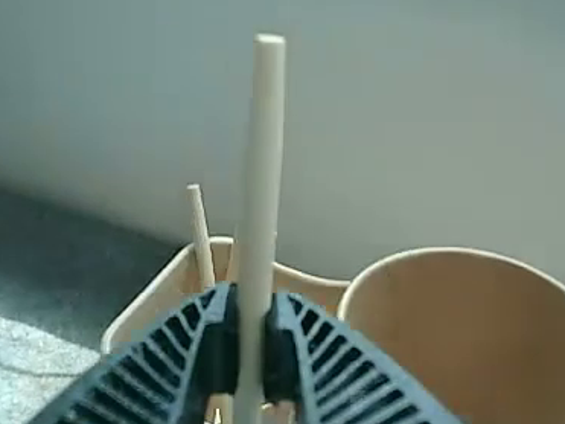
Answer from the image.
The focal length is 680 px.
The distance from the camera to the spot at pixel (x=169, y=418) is 9.4 centimeters.
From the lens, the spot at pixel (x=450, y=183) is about 39.4 centimeters away.
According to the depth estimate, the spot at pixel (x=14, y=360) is 41.1 centimeters from the camera.
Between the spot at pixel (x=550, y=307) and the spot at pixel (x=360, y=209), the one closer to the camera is the spot at pixel (x=550, y=307).
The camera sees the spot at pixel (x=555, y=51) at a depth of 32.4 centimeters.
